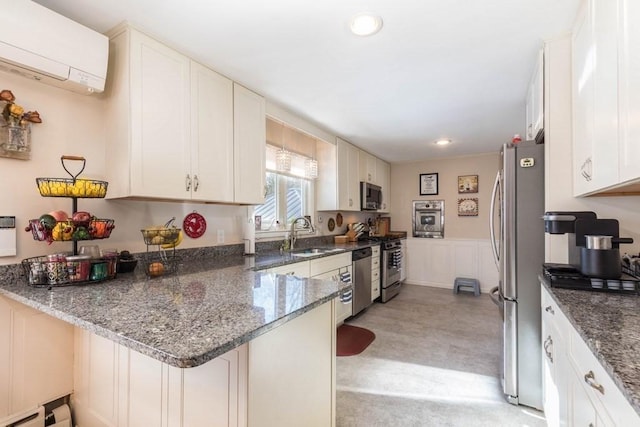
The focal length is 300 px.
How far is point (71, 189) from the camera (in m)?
1.42
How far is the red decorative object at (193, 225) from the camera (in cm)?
234.2
